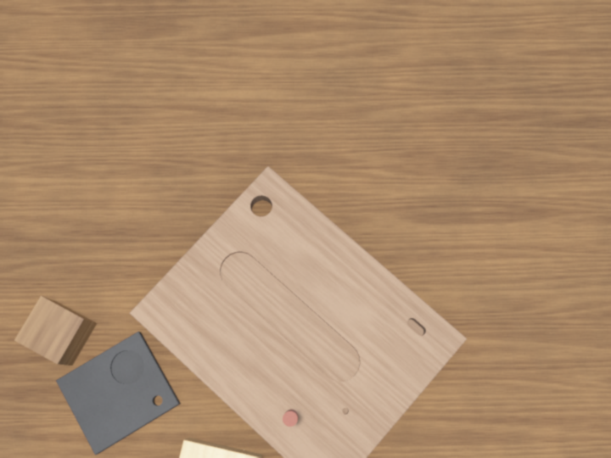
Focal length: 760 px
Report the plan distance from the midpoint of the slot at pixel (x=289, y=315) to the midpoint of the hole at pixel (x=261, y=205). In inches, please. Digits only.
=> 3.7
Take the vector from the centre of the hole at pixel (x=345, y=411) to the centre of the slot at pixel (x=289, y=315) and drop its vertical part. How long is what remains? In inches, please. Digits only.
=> 3.5
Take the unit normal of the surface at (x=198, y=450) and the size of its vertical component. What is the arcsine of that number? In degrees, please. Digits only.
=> 90
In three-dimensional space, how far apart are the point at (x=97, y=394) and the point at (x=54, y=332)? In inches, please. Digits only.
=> 2.5
